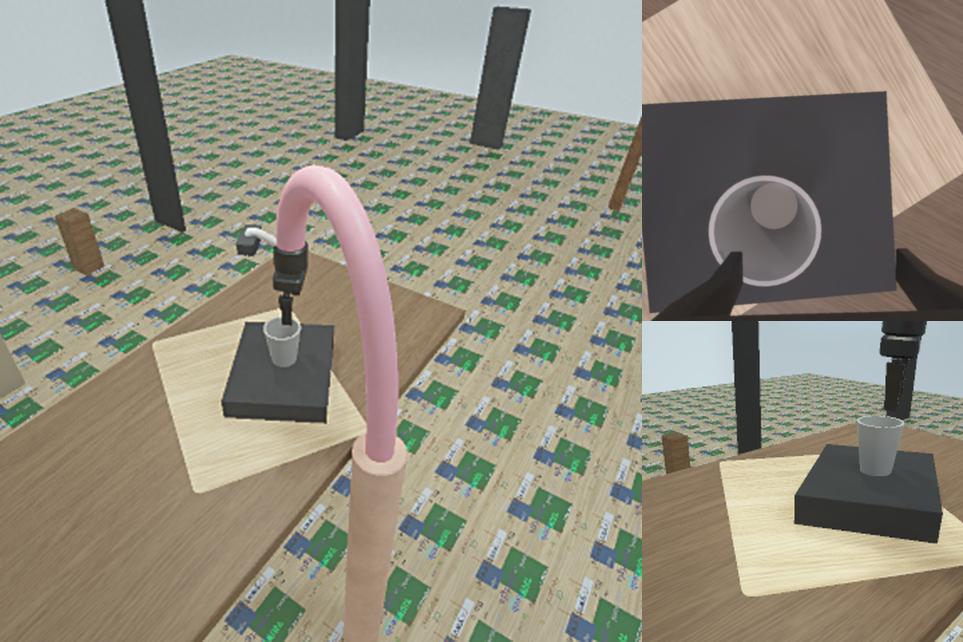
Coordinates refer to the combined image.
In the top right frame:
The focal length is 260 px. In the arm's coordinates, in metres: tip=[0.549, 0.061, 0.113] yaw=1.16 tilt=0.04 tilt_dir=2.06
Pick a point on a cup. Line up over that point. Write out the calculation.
Cup: at (766, 228)
Going straight down, the gripper lands at: (816, 250)
Gap right in the picture ≈ -0.036 m
Gap up in the picture ≈ -0.007 m (measured in the arm's xy plane; from this camera angle, the point appears above the landing spot)
Picture right, in the arm's axes = (cos(yaw), sin(yaw)) = (cos(1.16), sin(1.16)) = (0.399, 0.917)
Picture up, in the arm's axes = (-sin(yaw), cos(yaw)) = (-0.917, 0.399)
Move = gap right · picture right + gap up · picture up = -0.036 · (0.399, 0.917) + (-0.007) · (-0.917, 0.399) = (-0.008, -0.036) m
Target = tip + move = (0.549, 0.061) + (-0.008, -0.036) = (0.541, 0.025) m
Length of the move = √((-0.008)² + (-0.036)²) = 0.037 m
Lined up already (within 0.02 m)? 0.037 ≥ 0.02, so no
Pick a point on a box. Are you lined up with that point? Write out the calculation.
Box: at (777, 143)
Going straight down, the gripper lands at: (816, 250)
Gap right in the picture ≈ -0.027 m
Gap up in the picture ≈ 0.067 m
Picture right, in the arm's axes = (cos(yaw), sin(yaw)) = (cos(1.16), sin(1.16)) = (0.399, 0.917)
Picture up, in the arm's axes = (-sin(yaw), cos(yaw)) = (-0.917, 0.399)
Move = gap right · picture right + gap up · picture up = -0.027 · (0.399, 0.917) + 0.067 · (-0.917, 0.399) = (-0.072, 0.002) m
Target = tip + move = (0.549, 0.061) + (-0.072, 0.002) = (0.477, 0.063) m
Length of the move = √((-0.072)² + 0.002²) = 0.072 m
Lined up (within 0.02 m)? 0.072 ≥ 0.02, so no
